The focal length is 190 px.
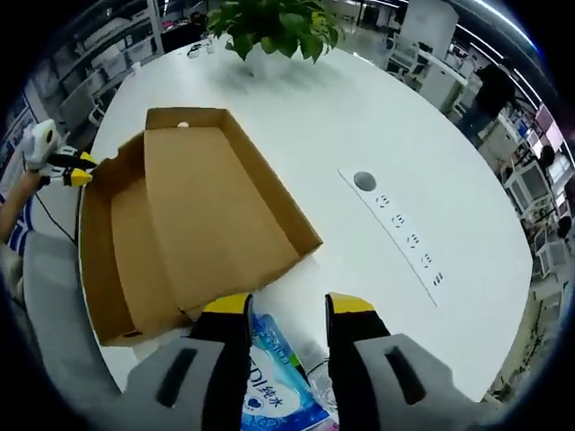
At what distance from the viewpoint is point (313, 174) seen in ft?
0.987

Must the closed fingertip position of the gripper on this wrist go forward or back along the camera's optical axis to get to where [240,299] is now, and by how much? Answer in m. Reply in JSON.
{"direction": "back", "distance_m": 0.031}

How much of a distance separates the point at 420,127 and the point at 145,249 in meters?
0.690

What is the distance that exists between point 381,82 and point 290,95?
0.398m

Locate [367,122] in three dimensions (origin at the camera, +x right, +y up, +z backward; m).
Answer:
(0.185, 0.209, -0.377)

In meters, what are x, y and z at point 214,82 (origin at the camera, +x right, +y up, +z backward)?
(-0.233, 0.411, -0.460)

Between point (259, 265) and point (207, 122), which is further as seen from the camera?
point (207, 122)

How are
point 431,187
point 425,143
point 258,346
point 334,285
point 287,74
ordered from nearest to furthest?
point 258,346 < point 334,285 < point 431,187 < point 425,143 < point 287,74

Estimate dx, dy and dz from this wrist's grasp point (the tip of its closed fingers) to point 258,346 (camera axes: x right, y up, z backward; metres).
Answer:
(-0.043, -0.087, -0.035)

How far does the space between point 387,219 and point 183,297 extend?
28.9cm

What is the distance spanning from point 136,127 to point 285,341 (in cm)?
62.0

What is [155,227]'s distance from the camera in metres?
0.159

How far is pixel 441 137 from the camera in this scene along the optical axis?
39.1 cm

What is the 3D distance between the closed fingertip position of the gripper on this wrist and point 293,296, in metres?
0.104

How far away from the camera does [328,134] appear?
34.7 centimetres

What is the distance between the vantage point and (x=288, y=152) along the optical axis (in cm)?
32.2

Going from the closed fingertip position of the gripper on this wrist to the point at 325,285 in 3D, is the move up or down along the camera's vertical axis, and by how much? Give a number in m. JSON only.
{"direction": "down", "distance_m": 0.038}

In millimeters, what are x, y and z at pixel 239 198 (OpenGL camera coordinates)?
(-64, 18, -244)

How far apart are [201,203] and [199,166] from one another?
6.7 cm

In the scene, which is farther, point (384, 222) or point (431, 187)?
point (431, 187)

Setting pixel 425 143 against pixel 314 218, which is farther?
pixel 425 143

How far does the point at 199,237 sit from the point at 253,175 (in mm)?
128

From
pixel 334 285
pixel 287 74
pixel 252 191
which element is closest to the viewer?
pixel 334 285

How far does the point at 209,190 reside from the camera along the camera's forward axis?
226 mm

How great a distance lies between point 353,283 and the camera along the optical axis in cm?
22.7

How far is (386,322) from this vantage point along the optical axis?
0.201m

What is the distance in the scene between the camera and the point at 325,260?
0.788 feet
